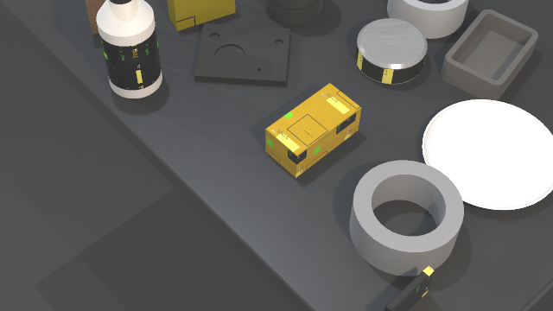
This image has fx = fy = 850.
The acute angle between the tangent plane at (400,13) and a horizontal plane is 90 deg.
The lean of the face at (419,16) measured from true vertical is 0 deg.
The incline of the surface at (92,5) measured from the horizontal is 90 deg.
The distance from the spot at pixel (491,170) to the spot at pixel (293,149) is 226 millimetres.
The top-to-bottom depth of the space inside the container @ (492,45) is 25 millimetres.
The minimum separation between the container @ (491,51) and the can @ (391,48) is 23 millimetres.
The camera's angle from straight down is 37 deg.
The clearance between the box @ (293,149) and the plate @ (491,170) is 74 millimetres.
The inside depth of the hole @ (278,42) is 3 millimetres.
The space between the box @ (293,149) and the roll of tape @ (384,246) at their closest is 68 millimetres.
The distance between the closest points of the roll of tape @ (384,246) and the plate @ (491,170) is 9 millimetres.
